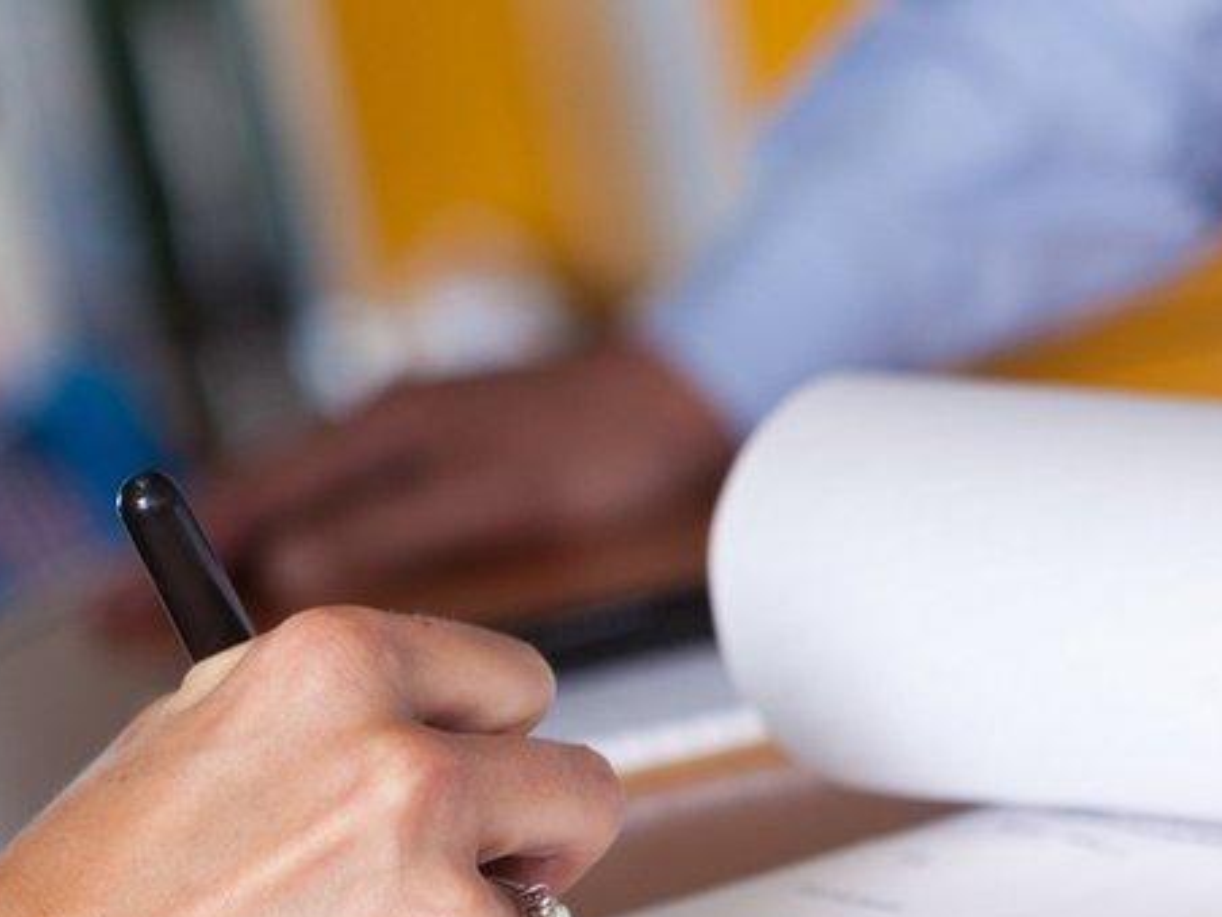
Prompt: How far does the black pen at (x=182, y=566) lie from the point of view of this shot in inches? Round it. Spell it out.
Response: thirty-one inches

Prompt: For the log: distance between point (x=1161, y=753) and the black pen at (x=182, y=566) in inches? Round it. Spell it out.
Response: eight inches

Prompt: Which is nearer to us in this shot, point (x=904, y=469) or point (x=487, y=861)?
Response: point (x=487, y=861)

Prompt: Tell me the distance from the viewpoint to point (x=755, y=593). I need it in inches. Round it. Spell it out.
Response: thirty-five inches

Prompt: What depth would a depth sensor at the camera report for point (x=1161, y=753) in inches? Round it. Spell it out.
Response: thirty-two inches

